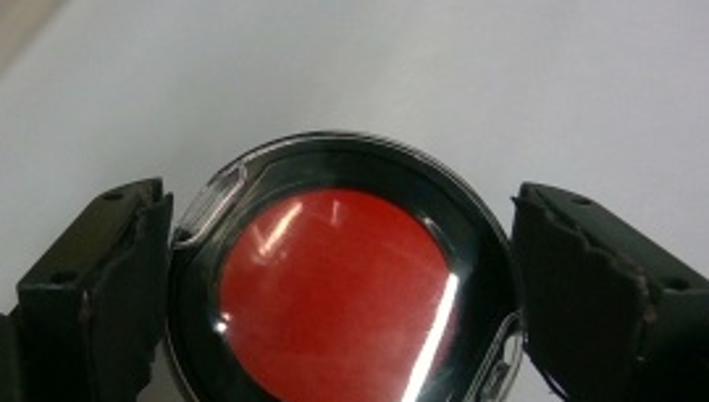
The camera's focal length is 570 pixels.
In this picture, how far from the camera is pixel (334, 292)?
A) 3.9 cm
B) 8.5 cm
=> B
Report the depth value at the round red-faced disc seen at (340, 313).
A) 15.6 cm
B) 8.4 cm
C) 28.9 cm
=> B
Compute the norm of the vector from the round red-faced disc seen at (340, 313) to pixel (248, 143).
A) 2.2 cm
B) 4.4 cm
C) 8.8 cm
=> C
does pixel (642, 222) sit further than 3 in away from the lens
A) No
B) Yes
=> B
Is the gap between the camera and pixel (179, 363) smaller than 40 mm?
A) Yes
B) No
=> B
